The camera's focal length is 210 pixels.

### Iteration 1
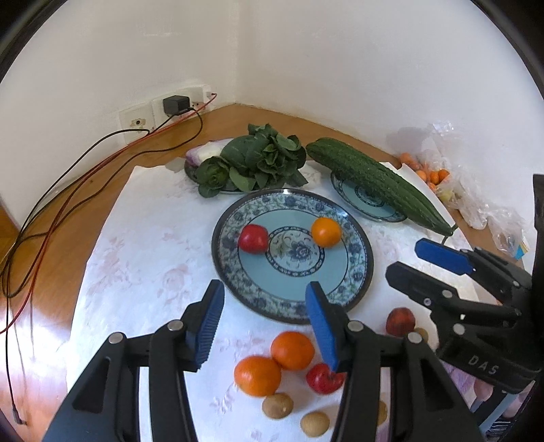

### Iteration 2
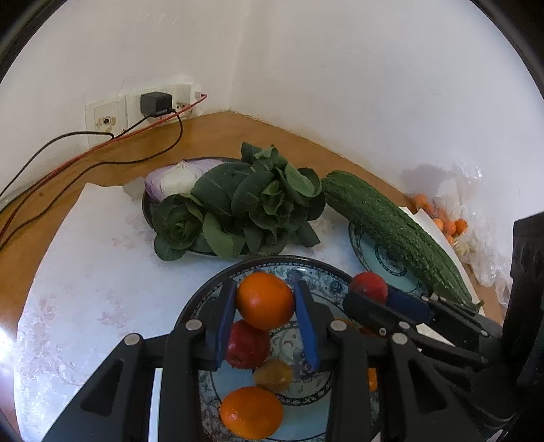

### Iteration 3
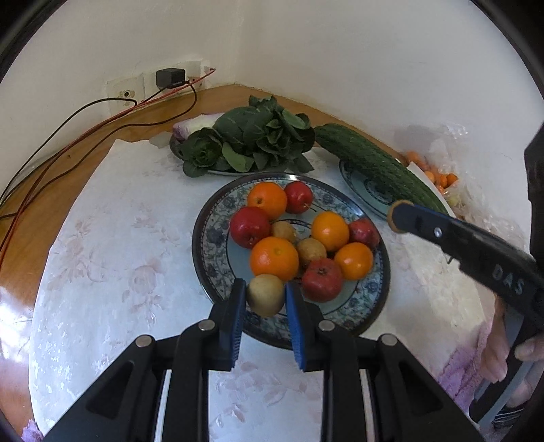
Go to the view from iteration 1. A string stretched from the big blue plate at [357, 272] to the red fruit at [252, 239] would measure 11.8 cm.
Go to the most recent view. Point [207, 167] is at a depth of 20.9 cm.
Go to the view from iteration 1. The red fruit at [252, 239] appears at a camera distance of 20.2 cm.
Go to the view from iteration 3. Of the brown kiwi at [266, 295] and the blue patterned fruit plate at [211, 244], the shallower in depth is the brown kiwi.
